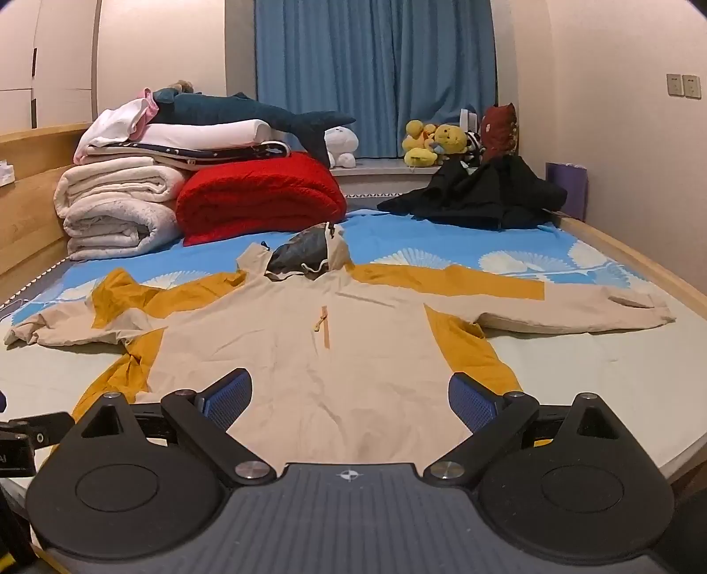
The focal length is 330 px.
Depth estimate for the spot at (310, 134), please. (Unit: centimetres) -> approximately 114.2 centimetres
Which of these two is further from the camera: the spot at (439, 439), the spot at (319, 62)? -> the spot at (319, 62)
Is the spot at (545, 292) farther from the camera than the spot at (407, 356)? -> yes
Who is nearer to the camera, the spot at (264, 382) or the spot at (496, 175)? -> the spot at (264, 382)
Calculate the distance from the spot at (264, 382) to the spot at (310, 134). (Unit: centimetres) -> approximately 102.3 centimetres
